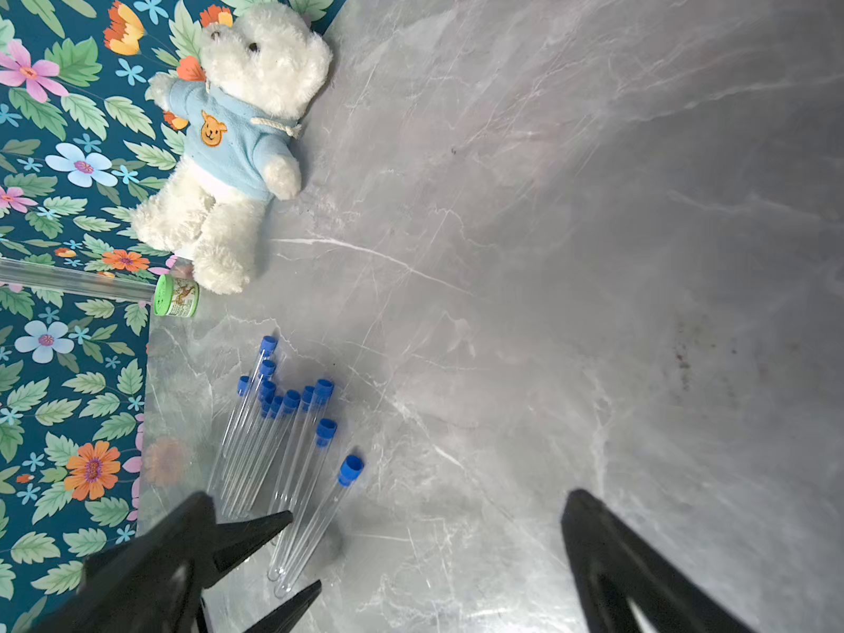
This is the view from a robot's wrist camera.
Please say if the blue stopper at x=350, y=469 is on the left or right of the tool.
Left

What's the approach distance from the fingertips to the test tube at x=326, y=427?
166 millimetres

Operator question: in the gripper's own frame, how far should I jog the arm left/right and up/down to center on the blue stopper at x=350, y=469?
Left by 24 millimetres, down by 144 millimetres

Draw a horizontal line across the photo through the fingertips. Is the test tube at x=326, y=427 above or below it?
Above

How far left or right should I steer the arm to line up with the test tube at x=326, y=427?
Left by 47 millimetres

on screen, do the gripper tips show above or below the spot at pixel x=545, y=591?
Above

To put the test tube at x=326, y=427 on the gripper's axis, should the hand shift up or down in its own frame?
Down

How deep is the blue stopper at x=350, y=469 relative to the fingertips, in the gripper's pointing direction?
136 millimetres

